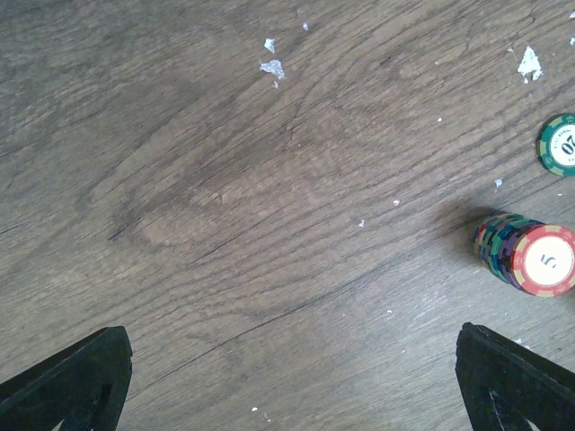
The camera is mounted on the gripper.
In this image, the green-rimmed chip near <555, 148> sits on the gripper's right.
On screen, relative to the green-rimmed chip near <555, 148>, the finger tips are lower.
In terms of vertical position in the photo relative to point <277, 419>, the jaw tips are further up.
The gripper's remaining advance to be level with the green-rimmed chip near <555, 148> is 152 mm.
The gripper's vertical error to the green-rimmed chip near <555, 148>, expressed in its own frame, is 18 mm up.
